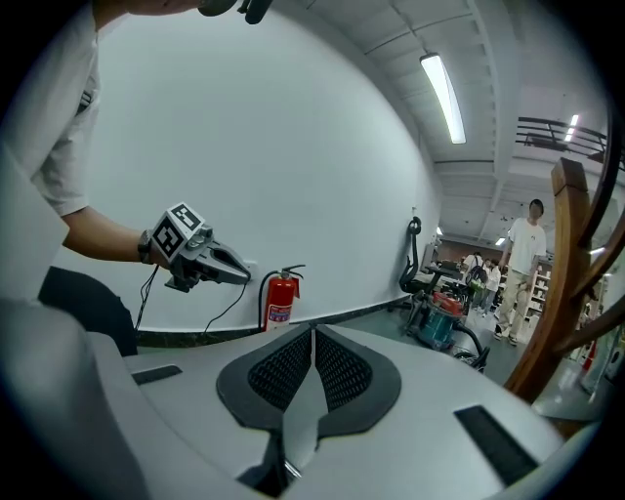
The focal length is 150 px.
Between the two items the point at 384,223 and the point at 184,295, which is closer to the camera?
the point at 184,295

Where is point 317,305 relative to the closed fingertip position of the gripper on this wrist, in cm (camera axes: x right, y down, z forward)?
(3.2, 31.3, 85.1)

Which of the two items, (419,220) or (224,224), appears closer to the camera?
(224,224)

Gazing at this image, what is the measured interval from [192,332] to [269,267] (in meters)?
0.487

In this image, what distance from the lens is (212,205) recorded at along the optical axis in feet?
1.657

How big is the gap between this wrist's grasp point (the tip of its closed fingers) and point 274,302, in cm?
57.3

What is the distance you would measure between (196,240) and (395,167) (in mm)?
1608

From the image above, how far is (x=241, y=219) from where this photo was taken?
1.918ft

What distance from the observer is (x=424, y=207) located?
6.301 ft

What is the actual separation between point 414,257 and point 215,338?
179.1 cm

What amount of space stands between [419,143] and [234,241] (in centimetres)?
255.4

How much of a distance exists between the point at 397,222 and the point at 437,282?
2.475 feet

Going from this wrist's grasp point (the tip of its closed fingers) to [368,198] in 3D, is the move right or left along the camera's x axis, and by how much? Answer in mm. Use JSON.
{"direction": "right", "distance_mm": 420}

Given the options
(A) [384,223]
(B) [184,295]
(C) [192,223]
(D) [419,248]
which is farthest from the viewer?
(D) [419,248]

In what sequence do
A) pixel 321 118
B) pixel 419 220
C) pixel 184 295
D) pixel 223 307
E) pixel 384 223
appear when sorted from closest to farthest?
pixel 184 295, pixel 223 307, pixel 321 118, pixel 384 223, pixel 419 220

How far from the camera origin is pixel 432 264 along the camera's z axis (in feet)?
7.371

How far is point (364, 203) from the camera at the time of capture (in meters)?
1.030

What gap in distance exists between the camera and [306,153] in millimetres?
686

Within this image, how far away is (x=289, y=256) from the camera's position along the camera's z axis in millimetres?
758

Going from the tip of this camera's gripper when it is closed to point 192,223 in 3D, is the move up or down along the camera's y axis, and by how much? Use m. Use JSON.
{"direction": "up", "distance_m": 0.104}

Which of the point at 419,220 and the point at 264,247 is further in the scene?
the point at 419,220

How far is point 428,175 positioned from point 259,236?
270.6 centimetres

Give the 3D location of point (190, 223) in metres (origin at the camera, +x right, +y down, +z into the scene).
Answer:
(-0.224, -0.051, 0.220)

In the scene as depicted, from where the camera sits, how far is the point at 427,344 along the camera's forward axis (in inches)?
37.00

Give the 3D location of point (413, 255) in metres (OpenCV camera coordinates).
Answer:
(1.070, 0.048, 1.412)

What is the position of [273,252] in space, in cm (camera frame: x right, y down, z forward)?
(-19.6, 0.8, 70.3)

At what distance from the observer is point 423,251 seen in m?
2.226
